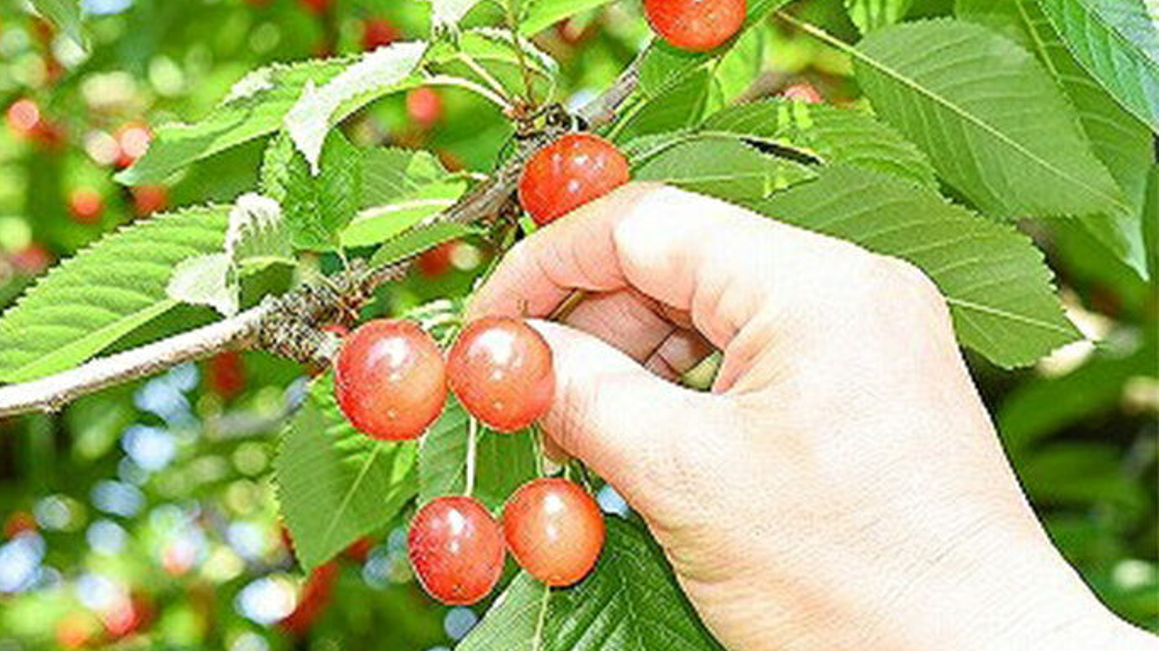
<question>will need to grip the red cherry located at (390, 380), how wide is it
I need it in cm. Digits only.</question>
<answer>2.3</answer>
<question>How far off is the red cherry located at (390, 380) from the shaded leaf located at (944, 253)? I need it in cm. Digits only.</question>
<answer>11.6</answer>
